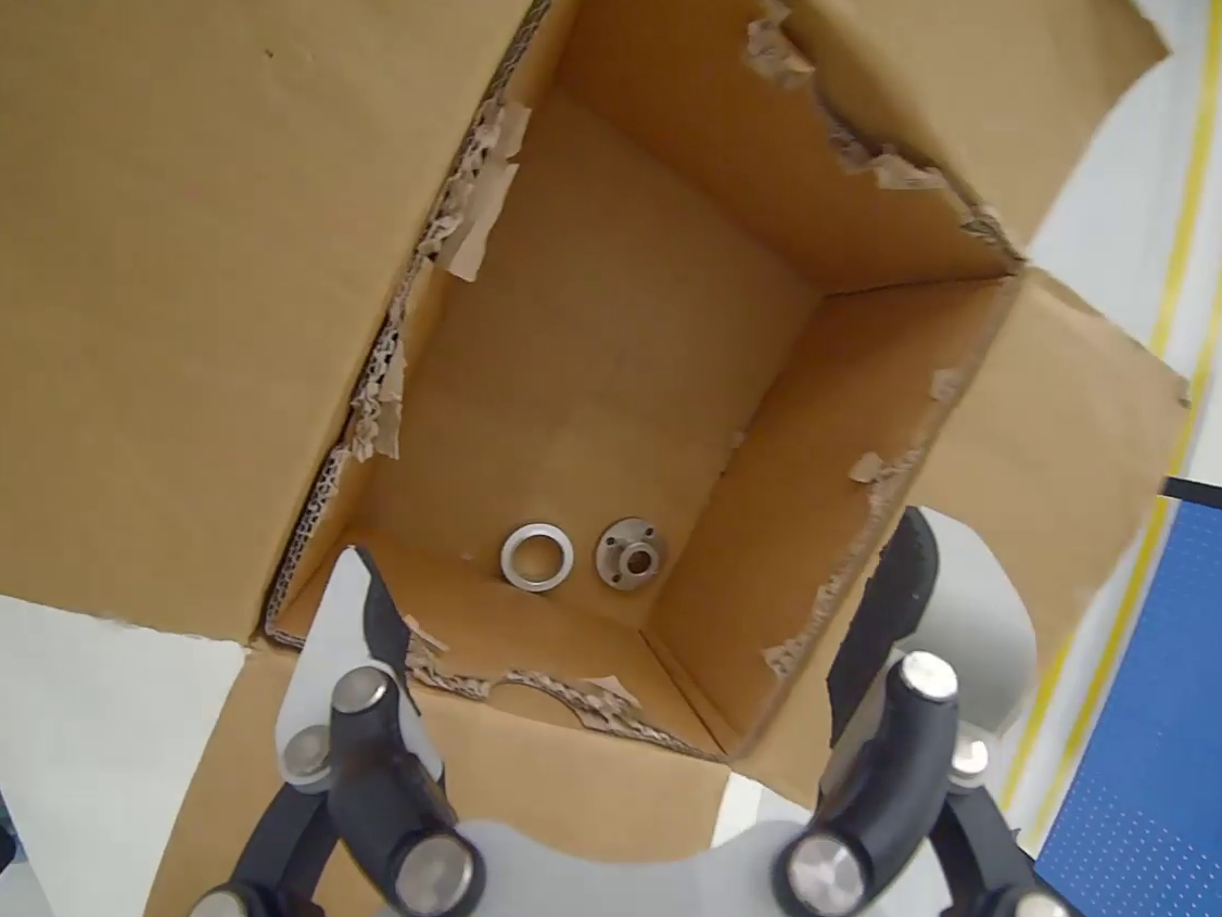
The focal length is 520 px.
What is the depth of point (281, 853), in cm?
7.1
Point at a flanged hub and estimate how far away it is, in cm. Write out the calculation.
Location: (633, 555)
Edges: (628, 518), (628, 589)
Span in pixels = 589 - 518 = 71 px
Actual span ~ 5.2 cm
Distance from the camera = focal length * actual span / span in pixels = 520 * 5.2 / 71 = 38.1 cm
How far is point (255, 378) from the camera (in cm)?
15.8
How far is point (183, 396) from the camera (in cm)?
15.1
